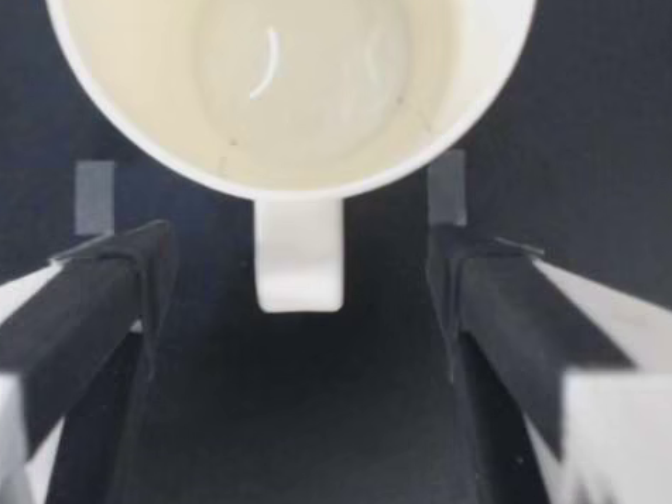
point column 442, row 387 / point column 671, row 233 distance (m)	0.069
point column 386, row 191 camera depth (m)	0.228
estimated 3D distance, point column 412, row 373 to point column 20, row 223 (m)	0.107
